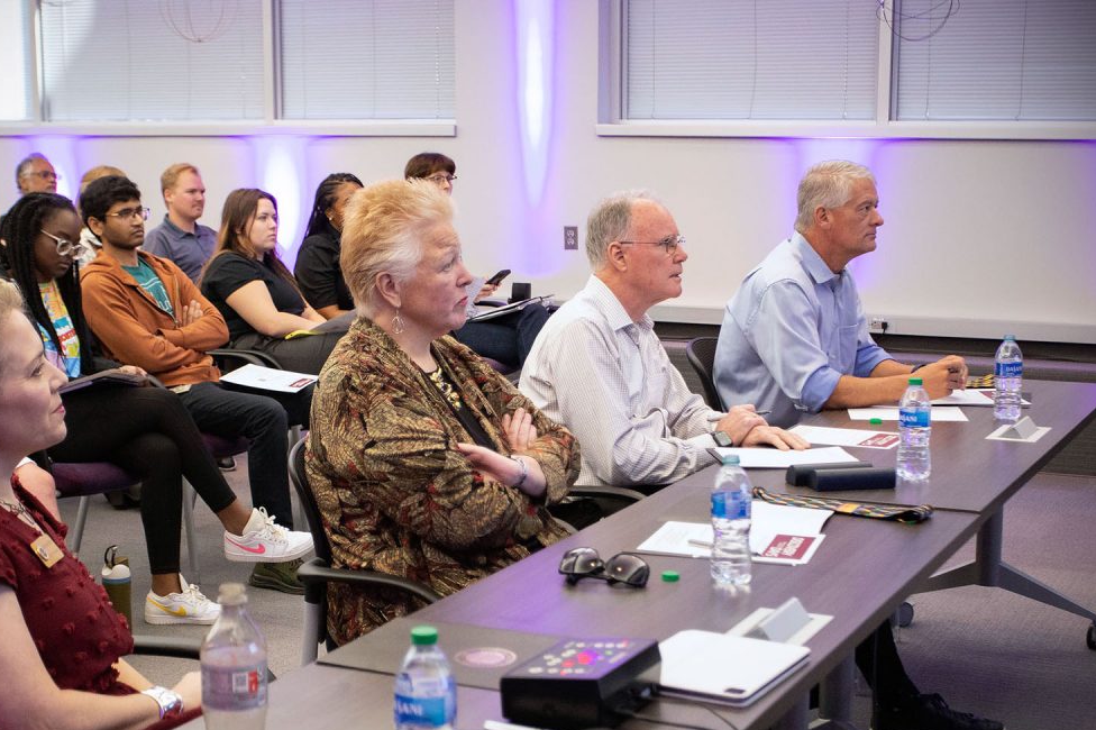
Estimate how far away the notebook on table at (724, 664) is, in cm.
184.6
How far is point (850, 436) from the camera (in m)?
3.619
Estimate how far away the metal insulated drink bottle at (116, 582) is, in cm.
382.2
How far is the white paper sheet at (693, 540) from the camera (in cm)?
258.8
